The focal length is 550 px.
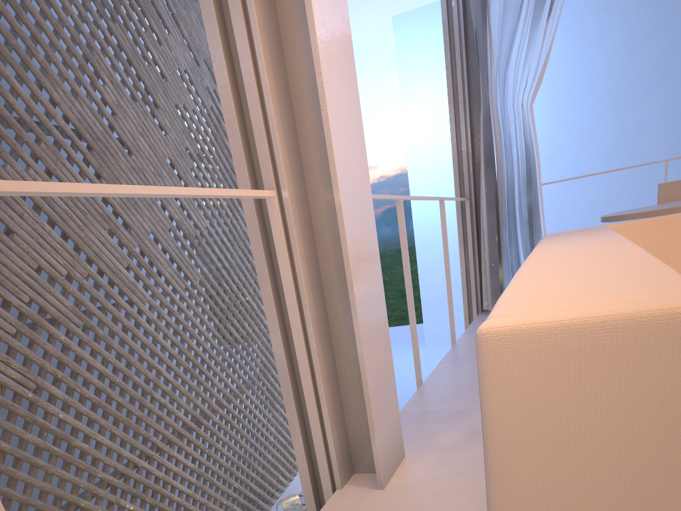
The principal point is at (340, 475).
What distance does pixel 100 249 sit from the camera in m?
2.58

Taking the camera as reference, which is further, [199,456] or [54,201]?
[199,456]

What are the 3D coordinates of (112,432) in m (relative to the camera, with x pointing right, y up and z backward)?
(-1.08, 0.21, -2.60)

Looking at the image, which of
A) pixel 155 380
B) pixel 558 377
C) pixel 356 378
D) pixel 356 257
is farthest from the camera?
pixel 155 380

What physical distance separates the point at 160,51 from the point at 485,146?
2.18 m

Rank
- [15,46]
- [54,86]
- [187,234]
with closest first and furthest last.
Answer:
[15,46]
[54,86]
[187,234]

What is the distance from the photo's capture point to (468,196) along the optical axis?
2.35 metres

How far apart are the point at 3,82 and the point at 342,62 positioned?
391cm

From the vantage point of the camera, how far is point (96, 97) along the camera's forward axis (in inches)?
102

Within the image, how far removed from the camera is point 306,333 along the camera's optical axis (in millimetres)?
887

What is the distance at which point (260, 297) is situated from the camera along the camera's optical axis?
4299 millimetres

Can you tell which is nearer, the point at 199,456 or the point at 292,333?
the point at 292,333

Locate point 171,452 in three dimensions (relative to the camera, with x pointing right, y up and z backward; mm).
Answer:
(-940, 127, -3037)

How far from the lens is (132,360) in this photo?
9.04ft

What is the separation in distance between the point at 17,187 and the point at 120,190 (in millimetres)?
115

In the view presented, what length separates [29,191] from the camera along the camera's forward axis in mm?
435

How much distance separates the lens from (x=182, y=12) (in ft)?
11.0

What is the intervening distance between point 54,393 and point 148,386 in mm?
646

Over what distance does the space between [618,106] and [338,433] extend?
27.0 ft

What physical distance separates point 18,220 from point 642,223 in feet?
7.20

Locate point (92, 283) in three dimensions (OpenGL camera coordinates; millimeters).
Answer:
(-1859, 1440, -4096)

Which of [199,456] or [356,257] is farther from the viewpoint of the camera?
[199,456]

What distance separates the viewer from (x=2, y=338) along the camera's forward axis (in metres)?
2.05
